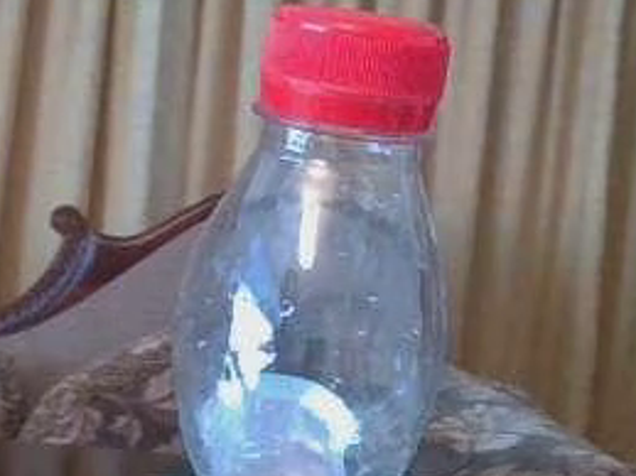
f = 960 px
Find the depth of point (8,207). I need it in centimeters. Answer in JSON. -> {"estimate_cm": 247.4}
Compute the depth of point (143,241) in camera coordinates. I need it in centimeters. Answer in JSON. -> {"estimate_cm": 202.3}
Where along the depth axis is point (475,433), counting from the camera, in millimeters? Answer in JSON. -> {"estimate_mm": 1519}
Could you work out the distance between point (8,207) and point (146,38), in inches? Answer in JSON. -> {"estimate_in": 22.5}
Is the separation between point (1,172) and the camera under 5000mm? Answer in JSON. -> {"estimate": true}
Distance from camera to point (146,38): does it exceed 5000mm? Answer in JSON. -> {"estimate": false}
